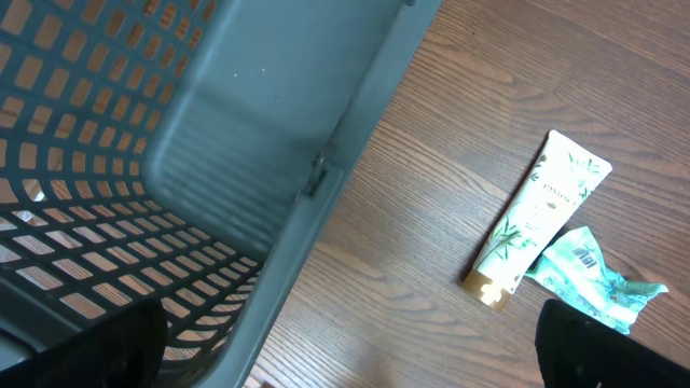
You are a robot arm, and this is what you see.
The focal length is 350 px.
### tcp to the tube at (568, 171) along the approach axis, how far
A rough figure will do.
29 centimeters

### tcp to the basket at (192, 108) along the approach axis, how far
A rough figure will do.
40 centimeters

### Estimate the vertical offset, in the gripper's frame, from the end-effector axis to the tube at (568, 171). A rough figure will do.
8 centimeters down

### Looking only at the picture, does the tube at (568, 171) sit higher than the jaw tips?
yes

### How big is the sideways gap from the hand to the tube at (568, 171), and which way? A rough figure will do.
25 centimeters to the right

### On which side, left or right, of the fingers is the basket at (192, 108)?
left

